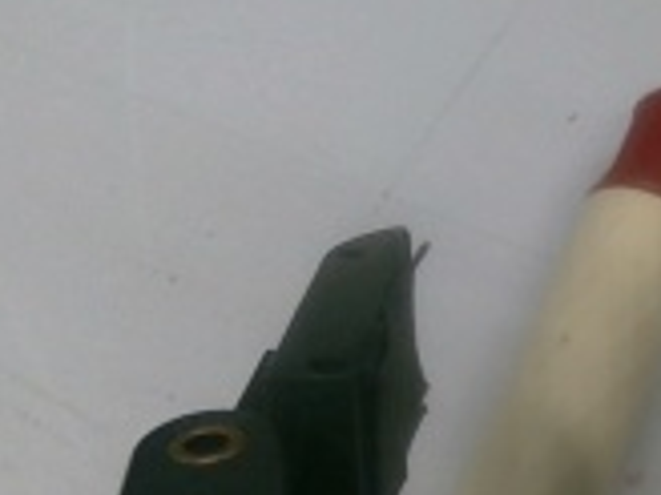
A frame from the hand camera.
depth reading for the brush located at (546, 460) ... 0.124 m.
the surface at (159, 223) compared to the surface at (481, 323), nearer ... The surface at (481, 323).
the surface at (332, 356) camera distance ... 0.077 m.
